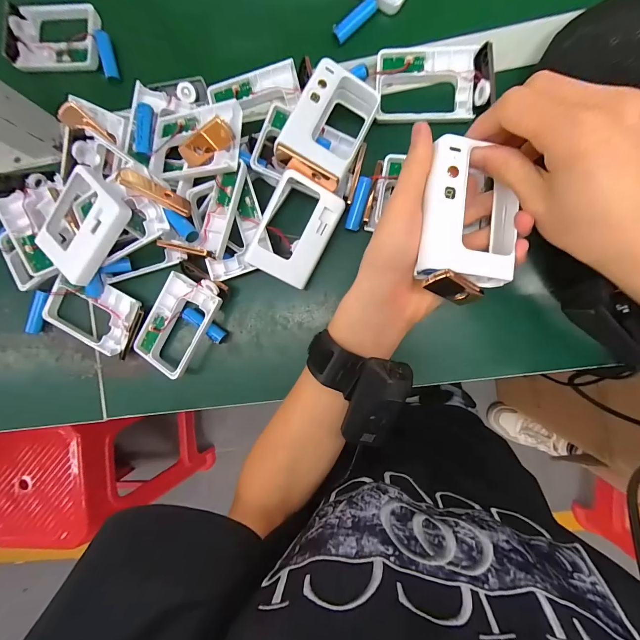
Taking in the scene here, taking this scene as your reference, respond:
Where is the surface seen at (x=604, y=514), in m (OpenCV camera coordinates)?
(0.775, 0.530, 0.860)

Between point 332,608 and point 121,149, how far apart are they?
1.324 ft

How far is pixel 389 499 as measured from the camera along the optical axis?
22.9 centimetres

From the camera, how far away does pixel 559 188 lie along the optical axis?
18.1 cm

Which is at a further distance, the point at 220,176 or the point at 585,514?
the point at 585,514

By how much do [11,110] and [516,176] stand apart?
450 mm

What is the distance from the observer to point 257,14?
68.5 centimetres

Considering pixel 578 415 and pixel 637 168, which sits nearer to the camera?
pixel 637 168

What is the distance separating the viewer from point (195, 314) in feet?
1.091

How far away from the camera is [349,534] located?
19.8cm

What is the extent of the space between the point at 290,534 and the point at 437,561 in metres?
0.107

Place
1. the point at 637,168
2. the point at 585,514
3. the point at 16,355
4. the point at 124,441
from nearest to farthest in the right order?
1. the point at 637,168
2. the point at 16,355
3. the point at 585,514
4. the point at 124,441

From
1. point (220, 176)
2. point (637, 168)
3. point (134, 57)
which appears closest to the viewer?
point (637, 168)

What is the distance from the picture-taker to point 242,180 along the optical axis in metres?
0.299

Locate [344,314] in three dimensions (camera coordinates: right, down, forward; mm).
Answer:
(19, -4, 245)

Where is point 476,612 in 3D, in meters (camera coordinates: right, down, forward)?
(0.082, 0.153, 0.166)

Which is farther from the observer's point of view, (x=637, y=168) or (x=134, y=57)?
(x=134, y=57)

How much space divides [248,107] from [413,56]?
170mm

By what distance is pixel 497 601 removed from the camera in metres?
0.171

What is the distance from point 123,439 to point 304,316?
43.72 inches

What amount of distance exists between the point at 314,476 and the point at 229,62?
85.5 cm

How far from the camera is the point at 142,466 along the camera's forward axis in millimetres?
1159

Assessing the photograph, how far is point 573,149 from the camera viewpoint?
6.57 inches
